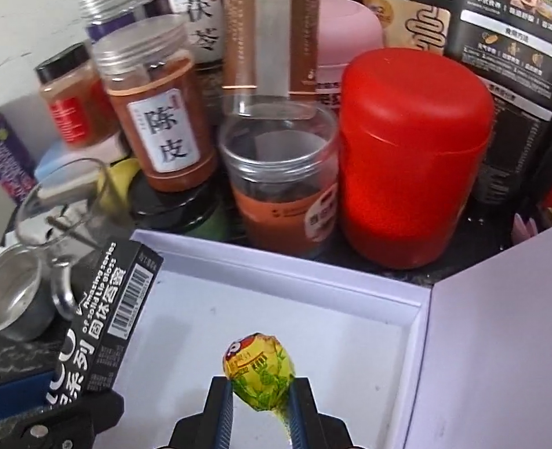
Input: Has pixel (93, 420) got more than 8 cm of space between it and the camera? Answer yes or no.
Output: Yes
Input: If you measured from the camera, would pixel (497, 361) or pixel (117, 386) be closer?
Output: pixel (497, 361)
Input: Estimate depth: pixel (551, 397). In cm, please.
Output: 9.2
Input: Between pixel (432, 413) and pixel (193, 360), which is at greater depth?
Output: pixel (193, 360)
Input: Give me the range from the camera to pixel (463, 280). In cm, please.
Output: 18.2
